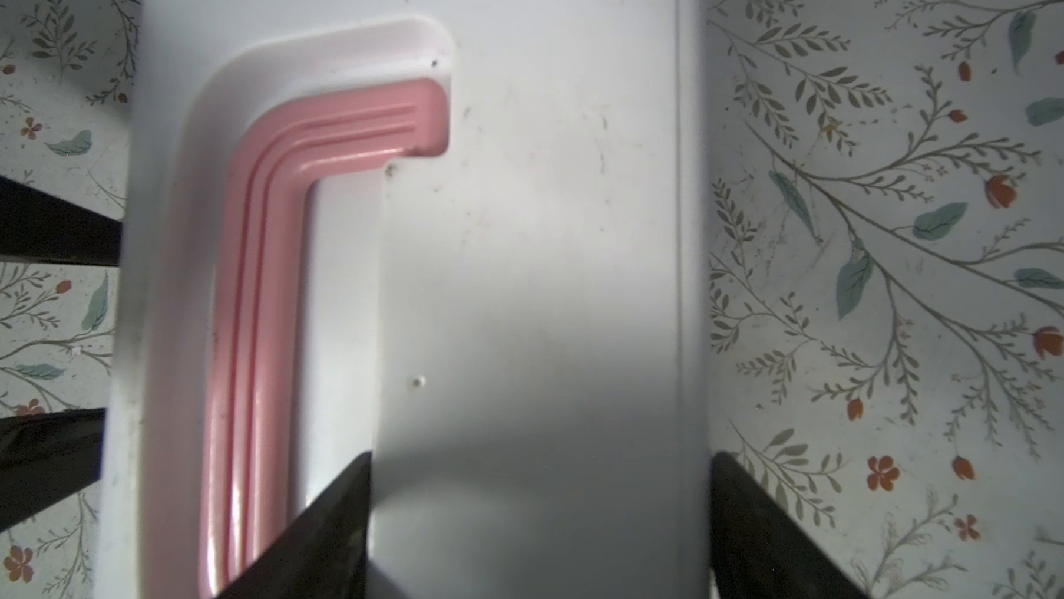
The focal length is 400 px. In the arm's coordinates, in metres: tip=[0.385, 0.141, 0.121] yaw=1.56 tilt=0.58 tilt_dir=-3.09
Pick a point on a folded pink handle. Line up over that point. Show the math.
Folded pink handle: pixel (257, 272)
Where the gripper would land: (541, 477)
Gap right in the picture ≈ -0.067 m
Gap up in the picture ≈ 0.045 m
Picture right, in the arm's axes = (cos(yaw), sin(yaw)) = (cos(1.56), sin(1.56)) = (0.011, 1.000)
Picture up, in the arm's axes = (-sin(yaw), cos(yaw)) = (-1.000, 0.011)
Move = gap right × picture right + gap up × picture up = -0.067 × (0.011, 1.000) + 0.045 × (-1.000, 0.011) = (-0.046, -0.067) m
Target = tip + move = (0.385, 0.141) + (-0.046, -0.067) = (0.339, 0.074) m
Distance to move = √((-0.046)² + (-0.067)²) = 0.081 m
Lined up already (within 0.02 m)? 0.081 ≥ 0.02, so no
